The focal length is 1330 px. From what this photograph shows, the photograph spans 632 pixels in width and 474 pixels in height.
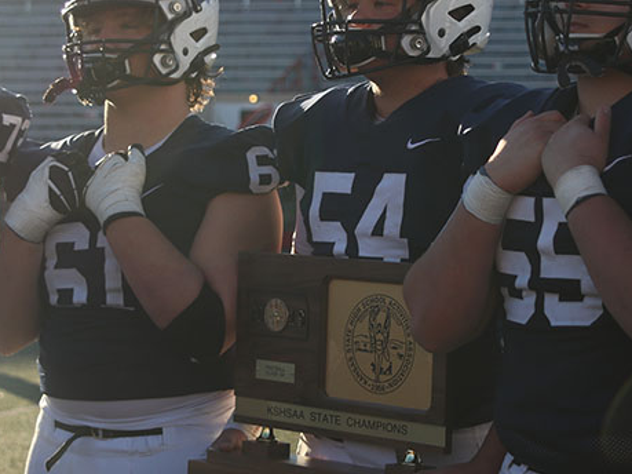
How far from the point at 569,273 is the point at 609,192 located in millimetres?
145

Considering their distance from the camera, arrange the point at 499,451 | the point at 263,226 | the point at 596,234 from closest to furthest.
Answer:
the point at 596,234, the point at 499,451, the point at 263,226

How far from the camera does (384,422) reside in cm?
248

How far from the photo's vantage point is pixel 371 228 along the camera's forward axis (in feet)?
8.37

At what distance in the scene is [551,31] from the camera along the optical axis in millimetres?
2214

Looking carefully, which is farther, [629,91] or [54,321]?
[54,321]

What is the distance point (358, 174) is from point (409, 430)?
19.9 inches

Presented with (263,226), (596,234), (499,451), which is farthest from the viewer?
(263,226)

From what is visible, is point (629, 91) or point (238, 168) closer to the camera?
point (629, 91)

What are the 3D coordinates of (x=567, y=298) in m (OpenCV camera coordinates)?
(0.41, 0.10, 2.14)

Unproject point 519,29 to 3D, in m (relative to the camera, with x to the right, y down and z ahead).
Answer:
(3.15, -3.21, 20.52)

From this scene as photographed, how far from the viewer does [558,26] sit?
86.7 inches

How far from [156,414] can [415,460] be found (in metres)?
0.58

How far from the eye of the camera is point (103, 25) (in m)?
2.88

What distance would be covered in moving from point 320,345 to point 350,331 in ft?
0.24

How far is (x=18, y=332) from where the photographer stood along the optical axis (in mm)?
2879

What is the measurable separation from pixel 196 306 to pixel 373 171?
0.44 metres

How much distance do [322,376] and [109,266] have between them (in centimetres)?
53

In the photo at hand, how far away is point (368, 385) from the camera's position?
2.51 metres

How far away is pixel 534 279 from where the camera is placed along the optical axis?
217 centimetres

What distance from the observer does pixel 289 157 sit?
9.11 ft

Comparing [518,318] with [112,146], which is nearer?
[518,318]

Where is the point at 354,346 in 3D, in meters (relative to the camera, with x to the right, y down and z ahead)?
(0.07, 0.21, 2.52)
